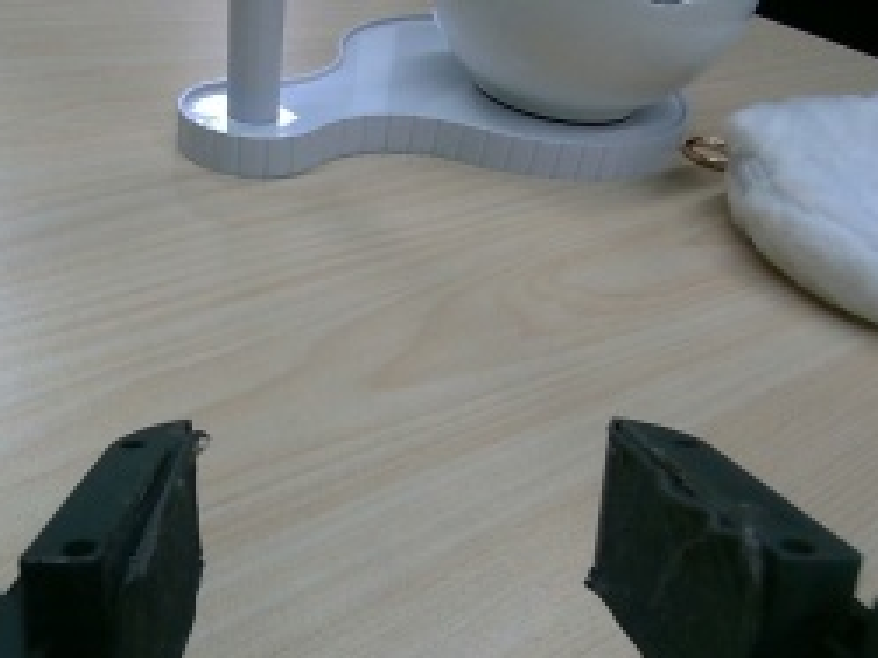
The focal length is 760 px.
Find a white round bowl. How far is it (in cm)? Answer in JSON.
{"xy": [571, 61], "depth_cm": 28.7}
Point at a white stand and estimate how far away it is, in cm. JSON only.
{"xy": [393, 99], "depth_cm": 31.5}
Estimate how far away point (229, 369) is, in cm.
20.1
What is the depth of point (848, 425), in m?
0.217
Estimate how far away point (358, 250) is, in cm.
25.3
